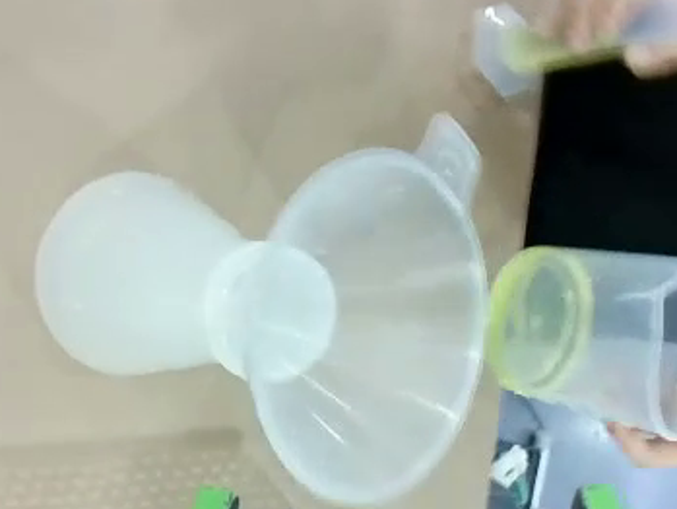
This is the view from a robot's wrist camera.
Find any solutions. Give the pixel, then the depth in centimeters.
(538,323), 37.6 centimeters

What depth would a depth sensor at the camera report for the spot at (485,222), in centimeters?
52.0 centimeters

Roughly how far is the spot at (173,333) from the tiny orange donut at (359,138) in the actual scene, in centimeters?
Tiny orange donut not found

